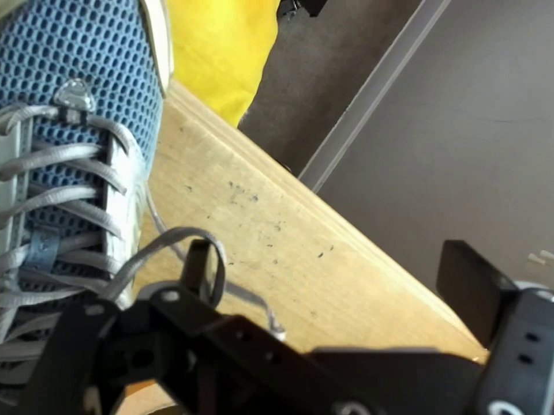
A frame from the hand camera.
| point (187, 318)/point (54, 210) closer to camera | point (187, 318) |
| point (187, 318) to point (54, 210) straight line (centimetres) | 8.9 |
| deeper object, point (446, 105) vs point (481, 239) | point (446, 105) |
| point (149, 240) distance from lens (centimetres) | 26.7 |
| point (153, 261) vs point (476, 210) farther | point (476, 210) |
